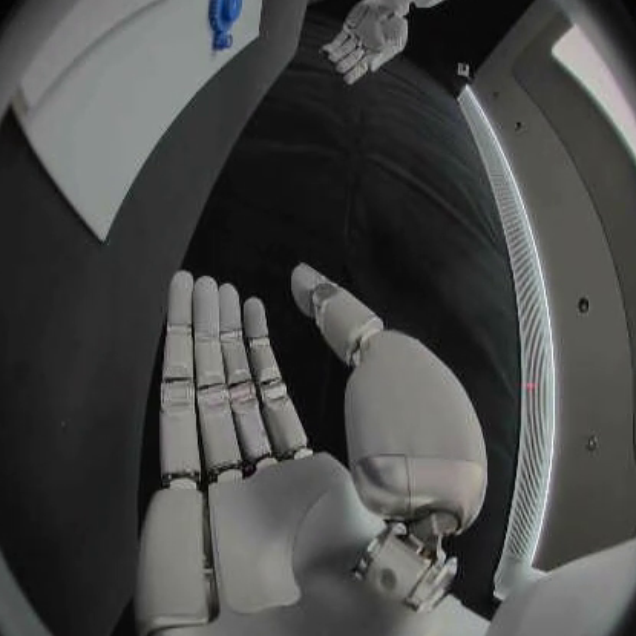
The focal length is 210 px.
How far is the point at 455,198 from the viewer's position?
1.074m

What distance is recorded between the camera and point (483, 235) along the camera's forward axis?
1090mm

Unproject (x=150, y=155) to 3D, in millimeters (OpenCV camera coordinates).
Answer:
(-182, -148, 158)

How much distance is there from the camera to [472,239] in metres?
1.037

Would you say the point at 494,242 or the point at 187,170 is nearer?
the point at 187,170

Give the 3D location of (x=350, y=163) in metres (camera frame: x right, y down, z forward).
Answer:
(0.156, -0.599, 0.896)

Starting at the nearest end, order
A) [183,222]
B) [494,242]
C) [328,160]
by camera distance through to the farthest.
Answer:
1. [183,222]
2. [328,160]
3. [494,242]

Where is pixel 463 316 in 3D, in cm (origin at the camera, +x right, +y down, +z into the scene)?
(67.7, -1.6, 82.9)

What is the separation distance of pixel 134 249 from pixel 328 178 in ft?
2.687

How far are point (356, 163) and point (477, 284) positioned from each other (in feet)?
2.644

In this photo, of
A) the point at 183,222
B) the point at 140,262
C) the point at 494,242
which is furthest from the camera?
the point at 494,242

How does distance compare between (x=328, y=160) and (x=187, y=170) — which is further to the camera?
(x=328, y=160)

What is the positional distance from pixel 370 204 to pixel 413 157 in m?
0.551

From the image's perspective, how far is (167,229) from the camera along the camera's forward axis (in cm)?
24.5

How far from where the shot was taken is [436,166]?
1.085 meters

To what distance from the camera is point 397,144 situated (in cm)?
102.4

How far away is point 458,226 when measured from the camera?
1.021 meters

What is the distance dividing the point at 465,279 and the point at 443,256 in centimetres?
15.9

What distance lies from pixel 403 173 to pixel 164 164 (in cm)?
112.8

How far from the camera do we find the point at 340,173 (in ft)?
2.841

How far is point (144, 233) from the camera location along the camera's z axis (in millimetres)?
196

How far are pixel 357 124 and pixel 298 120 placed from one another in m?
0.341

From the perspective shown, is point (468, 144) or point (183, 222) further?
point (468, 144)
